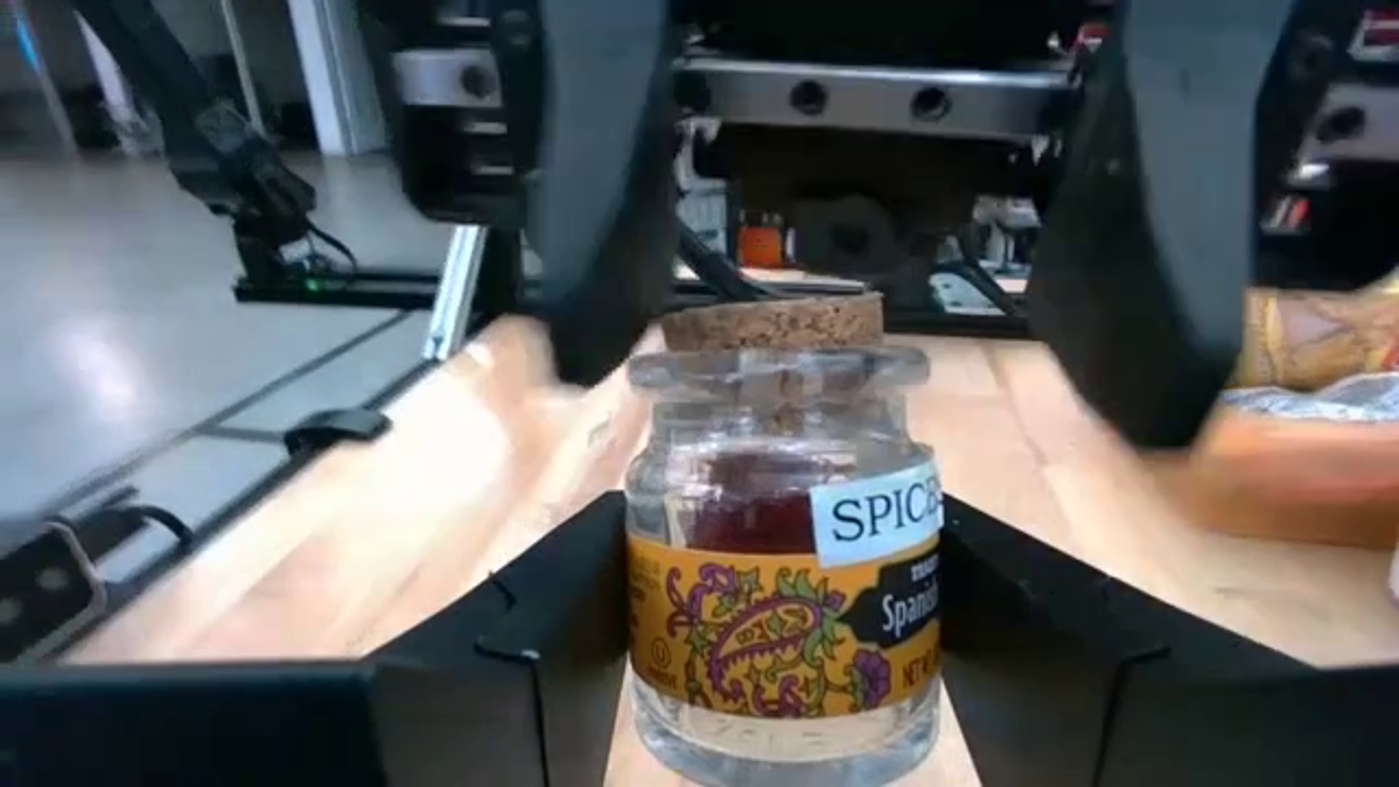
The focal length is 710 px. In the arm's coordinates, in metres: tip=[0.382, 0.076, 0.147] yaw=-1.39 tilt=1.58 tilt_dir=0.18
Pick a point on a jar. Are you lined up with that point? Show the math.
Jar: pixel (783, 488)
Where the gripper would land if lowered straight down: below the picture
Error right in the picture ≈ -0.001 m
Error up in the picture ≈ -0.024 m (as if seen from straight overhead; perspective puts the point's pixel above the landing spot)
Picture right, in the arm's axes = (cos(yaw), sin(yaw)) = (cos(-1.39), sin(-1.39)) = (0.180, -0.984)
Picture up, in the arm's axes = (-sin(yaw), cos(yaw)) = (0.984, 0.180)
Move = error right × picture right + error up × picture up = -0.001 × (0.180, -0.984) + (-0.024) × (0.984, 0.180) = (-0.024, -0.003) m
Target = tip + move = (0.382, 0.076) + (-0.024, -0.003) = (0.358, 0.073) m
Length of the move = √((-0.024)² + (-0.003)²) = 0.024 m
Lined up (within 0.02 m)? 0.024 ≥ 0.02, so no
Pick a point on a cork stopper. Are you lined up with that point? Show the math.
Cork stopper: pixel (809, 324)
Where the gripper would land if lowered straight down: below the picture
Error right in the picture ≈ 0.003 m
Error up in the picture ≈ -0.012 m (as if seen from straight overhead; perspective puts the point's pixel above the landing spot)
Picture right, in the arm's axes = (cos(yaw), sin(yaw)) = (cos(-1.39), sin(-1.39)) = (0.180, -0.984)
Picture up, in the arm's axes = (-sin(yaw), cos(yaw)) = (0.984, 0.180)
Move = error right × picture right + error up × picture up = 0.003 × (0.180, -0.984) + (-0.012) × (0.984, 0.180) = (-0.011, -0.005) m
Target = tip + move = (0.382, 0.076) + (-0.011, -0.005) = (0.371, 0.071) m
Length of the move = √((-0.011)² + (-0.005)²) = 0.012 m
Lined up (within 0.02 m)? 0.012 < 0.02, so yes
